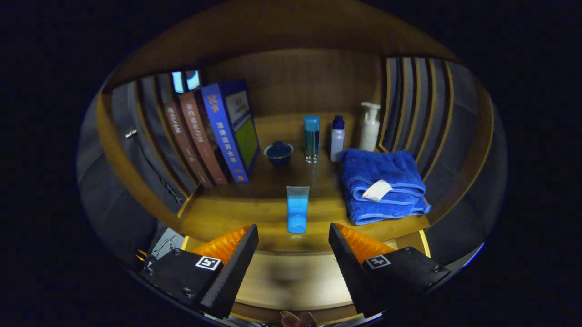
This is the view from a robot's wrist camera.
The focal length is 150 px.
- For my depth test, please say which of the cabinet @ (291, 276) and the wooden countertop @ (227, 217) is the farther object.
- It would be the wooden countertop.
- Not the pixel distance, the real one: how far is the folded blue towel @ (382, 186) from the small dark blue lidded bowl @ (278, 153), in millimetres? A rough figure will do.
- I get 237 mm.
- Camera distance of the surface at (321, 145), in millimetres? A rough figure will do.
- Maybe 441 mm.
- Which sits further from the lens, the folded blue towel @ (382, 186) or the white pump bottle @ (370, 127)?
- The white pump bottle is deeper.
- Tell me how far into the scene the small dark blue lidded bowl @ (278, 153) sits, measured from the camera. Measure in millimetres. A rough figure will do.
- About 346 mm from the camera.
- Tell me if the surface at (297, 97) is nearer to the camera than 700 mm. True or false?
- true
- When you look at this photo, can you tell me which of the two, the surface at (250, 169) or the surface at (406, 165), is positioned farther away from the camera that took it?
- The more distant is the surface at (250, 169).
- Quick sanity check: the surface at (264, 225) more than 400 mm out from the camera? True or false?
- false
